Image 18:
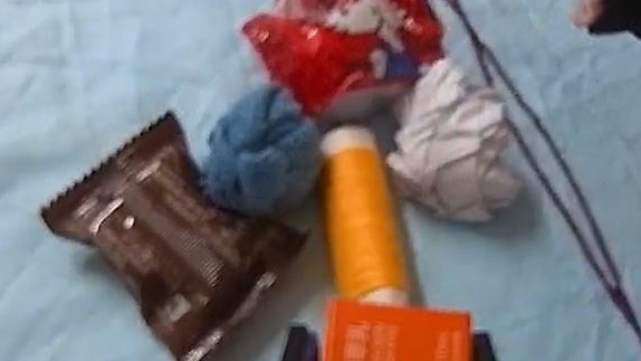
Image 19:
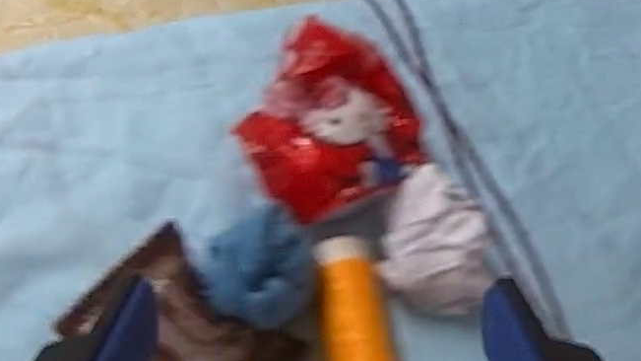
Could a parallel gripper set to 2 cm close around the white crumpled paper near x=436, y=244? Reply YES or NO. NO
